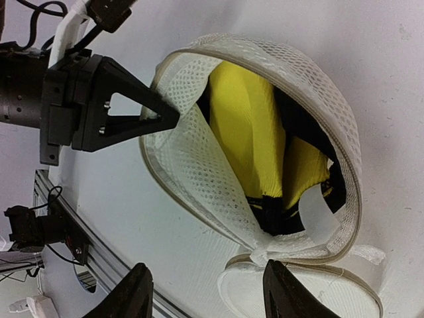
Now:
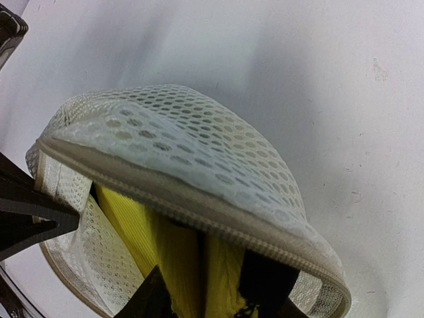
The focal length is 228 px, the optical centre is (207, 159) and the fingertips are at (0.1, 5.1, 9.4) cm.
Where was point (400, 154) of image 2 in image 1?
[423, 92]
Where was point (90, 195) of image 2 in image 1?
[198, 101]
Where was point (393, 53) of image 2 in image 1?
[415, 20]
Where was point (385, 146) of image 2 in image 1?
[410, 85]
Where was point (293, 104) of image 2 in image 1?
[342, 53]
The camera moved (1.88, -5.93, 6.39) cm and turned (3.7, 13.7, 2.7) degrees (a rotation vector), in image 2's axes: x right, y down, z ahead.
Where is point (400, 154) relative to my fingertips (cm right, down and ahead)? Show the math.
Same point in image 1: (423, 92)
Lens distortion: too large to triangulate
Depth ≈ 13.2 cm
Right of the camera ≈ 14.9 cm
Down from the camera ≈ -0.4 cm
From the fingertips = (right, down, depth) - fingertips = (14.9, -0.4, 13.2) - (0.1, 5.1, 9.4) = (14.8, -5.5, 3.8) cm
Between the fingers? no
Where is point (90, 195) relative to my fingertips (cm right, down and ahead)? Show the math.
Same point in image 1: (198, 101)
Lens distortion: large, but it has little effect on this depth
Corrected for the turn = (198, 101) rotated by (-3.7, -13.7, -2.7) degrees = (140, 116)
Shift in y = 116 - 195 = -79 px
Pixels from centre = 116 - 159 = -43 px
Depth = (focal length × move down - pixels from centre × move ahead) / shift = (228 × (-5.93) - (-43) × 6.39) / (-79) = (-1352.04 - (-274.77)) / (-79) = -1077.27 / (-79) = 13.6 cm
Right of the camera ≈ -7.7 cm
Down from the camera ≈ 2.4 cm
From the fingertips = (right, down, depth) - fingertips = (-7.7, 2.4, 13.6) - (0.1, 5.1, 9.4) = (-7.8, -2.7, 4.2) cm
Between the fingers? no
